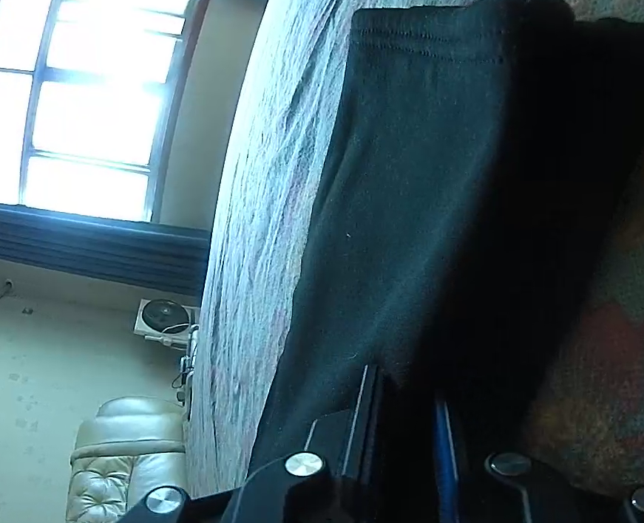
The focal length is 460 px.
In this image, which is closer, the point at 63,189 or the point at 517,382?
the point at 517,382

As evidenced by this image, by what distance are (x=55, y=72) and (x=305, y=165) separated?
11.029ft

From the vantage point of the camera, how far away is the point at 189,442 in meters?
1.641

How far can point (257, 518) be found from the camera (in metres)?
0.066

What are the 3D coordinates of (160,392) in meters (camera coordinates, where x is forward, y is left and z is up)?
(2.607, 1.021, -0.787)

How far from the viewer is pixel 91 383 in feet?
8.310

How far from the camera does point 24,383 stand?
2.316 meters

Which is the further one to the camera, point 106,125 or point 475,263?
point 106,125

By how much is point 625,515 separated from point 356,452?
5.3 centimetres

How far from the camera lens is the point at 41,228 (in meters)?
2.828

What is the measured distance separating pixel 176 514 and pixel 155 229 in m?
3.232

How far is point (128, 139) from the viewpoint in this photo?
3.043 meters

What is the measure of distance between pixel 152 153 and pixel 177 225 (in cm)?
56.2

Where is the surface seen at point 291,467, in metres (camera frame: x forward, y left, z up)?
(0.080, 0.007, -0.039)

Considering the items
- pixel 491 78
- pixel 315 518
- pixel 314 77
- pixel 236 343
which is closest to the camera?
pixel 315 518

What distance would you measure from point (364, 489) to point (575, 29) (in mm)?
105

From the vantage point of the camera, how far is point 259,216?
20.63 inches

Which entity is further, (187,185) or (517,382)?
(187,185)

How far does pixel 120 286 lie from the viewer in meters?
3.207

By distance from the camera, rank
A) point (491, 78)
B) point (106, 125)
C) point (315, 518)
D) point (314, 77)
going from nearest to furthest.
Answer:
1. point (315, 518)
2. point (491, 78)
3. point (314, 77)
4. point (106, 125)

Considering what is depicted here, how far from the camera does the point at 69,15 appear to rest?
2580 mm

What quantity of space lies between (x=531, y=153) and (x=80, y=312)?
3.640 metres

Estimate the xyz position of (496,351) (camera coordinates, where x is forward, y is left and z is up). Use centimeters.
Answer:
(10.4, -4.2, -2.2)
